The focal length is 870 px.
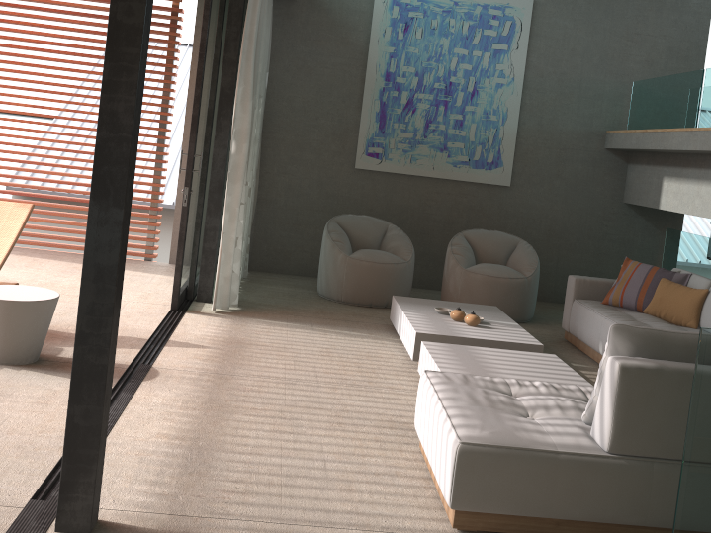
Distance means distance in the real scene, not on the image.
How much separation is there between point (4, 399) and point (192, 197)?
3.05 m

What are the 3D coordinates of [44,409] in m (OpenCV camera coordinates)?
(-1.54, 0.71, 4.43)

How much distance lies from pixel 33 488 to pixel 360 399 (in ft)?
6.91

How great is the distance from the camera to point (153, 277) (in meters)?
8.51

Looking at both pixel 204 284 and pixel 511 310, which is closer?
pixel 204 284

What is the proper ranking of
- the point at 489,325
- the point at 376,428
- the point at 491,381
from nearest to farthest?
the point at 491,381
the point at 376,428
the point at 489,325

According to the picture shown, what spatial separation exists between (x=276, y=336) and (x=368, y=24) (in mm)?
4178

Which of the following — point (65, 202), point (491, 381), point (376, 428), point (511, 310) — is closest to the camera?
point (491, 381)

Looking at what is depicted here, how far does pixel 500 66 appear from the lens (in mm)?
9348

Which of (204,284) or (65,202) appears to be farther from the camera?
(65,202)

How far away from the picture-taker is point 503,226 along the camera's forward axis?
963cm

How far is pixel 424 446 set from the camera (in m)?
4.06

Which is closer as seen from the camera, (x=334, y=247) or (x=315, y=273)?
(x=334, y=247)

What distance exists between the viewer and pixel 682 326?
22.3 feet

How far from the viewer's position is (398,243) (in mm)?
8549

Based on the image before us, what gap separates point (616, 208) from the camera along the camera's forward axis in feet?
31.8

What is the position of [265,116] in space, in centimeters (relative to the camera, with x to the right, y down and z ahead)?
(-97, -161, 928)

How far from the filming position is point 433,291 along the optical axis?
31.5 ft

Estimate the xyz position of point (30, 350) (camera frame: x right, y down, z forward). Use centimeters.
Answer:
(-188, 48, 514)

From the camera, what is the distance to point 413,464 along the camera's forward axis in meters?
4.23

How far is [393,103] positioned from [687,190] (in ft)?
10.3

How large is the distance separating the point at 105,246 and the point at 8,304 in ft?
7.39

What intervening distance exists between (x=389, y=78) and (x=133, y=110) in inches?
260
